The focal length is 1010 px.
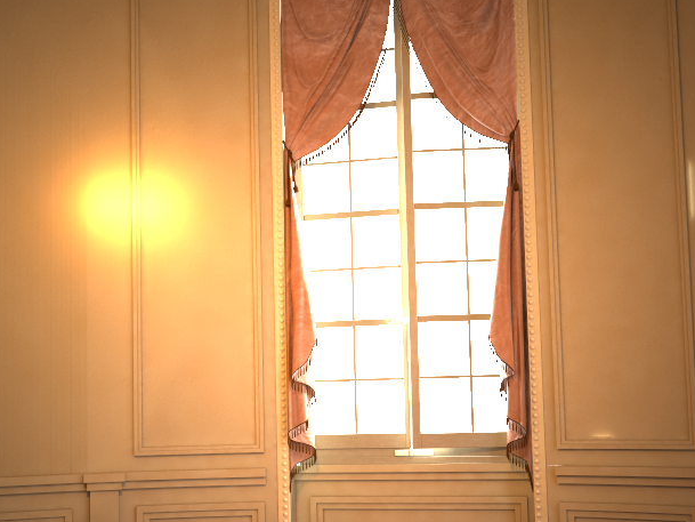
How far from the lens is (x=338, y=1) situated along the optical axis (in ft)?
18.9

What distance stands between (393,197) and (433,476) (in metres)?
1.58

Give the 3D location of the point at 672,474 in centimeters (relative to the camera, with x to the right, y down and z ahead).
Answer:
(153, 101, 474)

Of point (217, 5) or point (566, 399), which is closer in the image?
point (566, 399)

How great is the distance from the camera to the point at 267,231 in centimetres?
561

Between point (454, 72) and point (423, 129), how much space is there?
35 cm

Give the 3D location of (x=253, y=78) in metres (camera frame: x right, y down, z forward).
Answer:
(-0.52, -1.01, 5.71)

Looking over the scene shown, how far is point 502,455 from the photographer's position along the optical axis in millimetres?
5423

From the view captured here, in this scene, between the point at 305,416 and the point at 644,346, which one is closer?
the point at 644,346

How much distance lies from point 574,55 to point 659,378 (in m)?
1.71

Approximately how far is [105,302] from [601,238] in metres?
2.63

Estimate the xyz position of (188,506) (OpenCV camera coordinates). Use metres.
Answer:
(-0.85, 1.31, 5.35)

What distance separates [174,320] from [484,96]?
2.06 meters

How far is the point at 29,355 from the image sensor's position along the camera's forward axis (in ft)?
17.3

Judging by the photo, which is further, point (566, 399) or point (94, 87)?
point (94, 87)

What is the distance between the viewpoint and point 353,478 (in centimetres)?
558

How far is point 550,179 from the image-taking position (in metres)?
5.26

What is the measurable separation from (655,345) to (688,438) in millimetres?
465

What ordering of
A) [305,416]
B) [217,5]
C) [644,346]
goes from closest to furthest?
[644,346], [305,416], [217,5]

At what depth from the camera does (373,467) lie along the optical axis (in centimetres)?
554

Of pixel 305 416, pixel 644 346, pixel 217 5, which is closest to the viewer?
pixel 644 346

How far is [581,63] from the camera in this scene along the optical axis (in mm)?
5269

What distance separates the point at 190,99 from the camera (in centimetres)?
569
